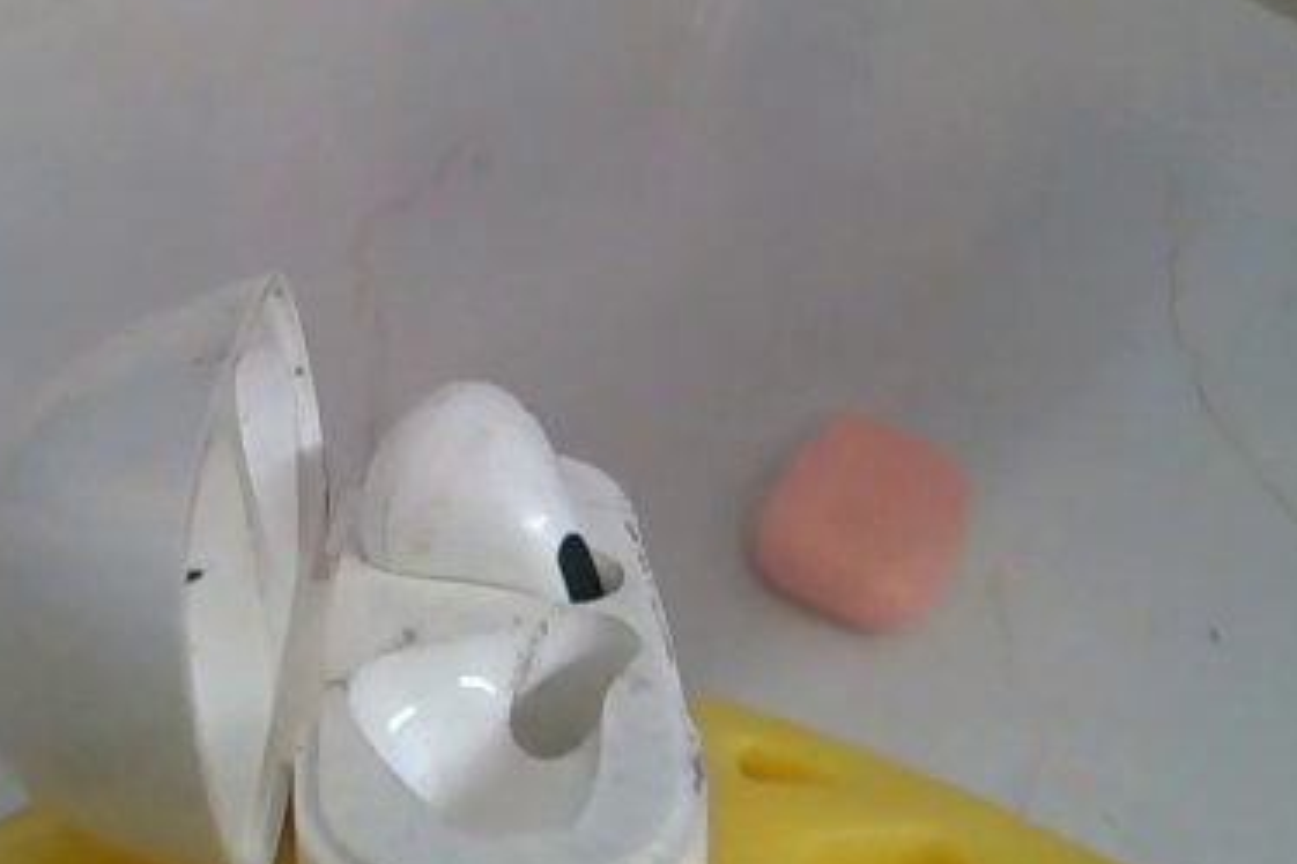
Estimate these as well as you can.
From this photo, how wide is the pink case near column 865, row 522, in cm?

4.7cm

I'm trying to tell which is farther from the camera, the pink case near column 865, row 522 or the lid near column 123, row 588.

the pink case

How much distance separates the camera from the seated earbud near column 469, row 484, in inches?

3.0in

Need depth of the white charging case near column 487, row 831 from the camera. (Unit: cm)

6.3cm

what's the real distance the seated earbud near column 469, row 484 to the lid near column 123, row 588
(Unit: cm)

2.3cm

